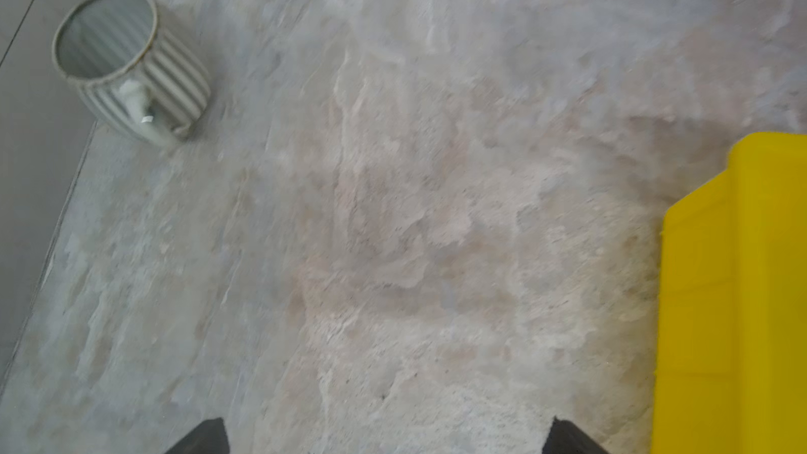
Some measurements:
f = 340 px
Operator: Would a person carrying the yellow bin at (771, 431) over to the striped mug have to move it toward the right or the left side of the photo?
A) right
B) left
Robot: B
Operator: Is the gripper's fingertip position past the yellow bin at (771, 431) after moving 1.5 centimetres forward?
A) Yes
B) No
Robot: B
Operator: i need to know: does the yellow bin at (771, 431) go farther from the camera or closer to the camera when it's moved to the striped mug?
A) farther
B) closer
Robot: A
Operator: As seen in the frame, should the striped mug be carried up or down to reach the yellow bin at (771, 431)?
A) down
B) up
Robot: A
